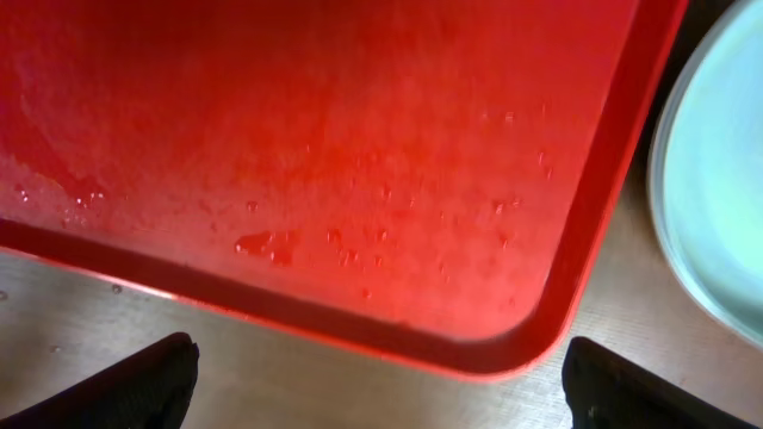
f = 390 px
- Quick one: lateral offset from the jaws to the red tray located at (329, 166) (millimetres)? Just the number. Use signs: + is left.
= 28
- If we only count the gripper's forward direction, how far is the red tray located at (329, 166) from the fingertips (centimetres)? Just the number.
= 13.9
